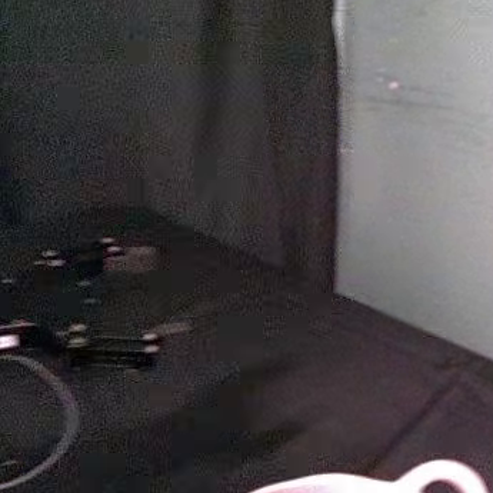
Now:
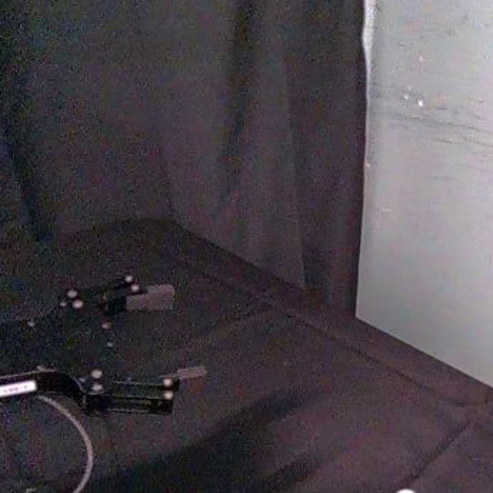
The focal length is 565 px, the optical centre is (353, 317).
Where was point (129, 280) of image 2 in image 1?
[107, 242]
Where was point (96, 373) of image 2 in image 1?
[76, 326]
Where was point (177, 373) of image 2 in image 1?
[161, 328]
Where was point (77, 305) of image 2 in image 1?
[55, 263]
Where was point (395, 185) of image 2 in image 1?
[370, 168]
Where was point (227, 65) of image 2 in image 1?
[200, 48]
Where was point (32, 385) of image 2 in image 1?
[10, 340]
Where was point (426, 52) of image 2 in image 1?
[398, 33]
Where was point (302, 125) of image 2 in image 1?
[276, 109]
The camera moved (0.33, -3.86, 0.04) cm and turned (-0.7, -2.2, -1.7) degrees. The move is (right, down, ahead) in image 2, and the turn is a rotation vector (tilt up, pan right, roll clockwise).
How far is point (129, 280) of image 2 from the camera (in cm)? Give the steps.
In image 1: (107, 242)
Lens distortion: small
Corrected for the turn = (107, 242) rotated by (0.7, 2.2, 1.7) degrees = (134, 229)
Parallax in y = 229 - 280 = -51 px
Pixels from centre = 229 - 317 = -88 px
Depth = (focal length * move down - pixels from centre * move ahead) / parallax = (565 * (-3.86) - (-88) * 0.04) / (-51) = (-2180.9 - (-3.52)) / (-51) = -2177.38 / (-51) = 42.7 cm
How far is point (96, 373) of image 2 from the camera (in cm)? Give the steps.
In image 1: (76, 326)
Lens distortion: small
Corrected for the turn = (76, 326) rotated by (0.7, 2.2, 1.7) degrees = (102, 311)
Parallax in y = 311 - 373 = -62 px
Pixels from centre = 311 - 317 = -6 px
Depth = (focal length * move down - pixels from centre * move ahead) / parallax = (565 * (-3.86) - (-6) * 0.04) / (-62) = (-2180.9 - (-0.24)) / (-62) = -2180.66 / (-62) = 35.2 cm
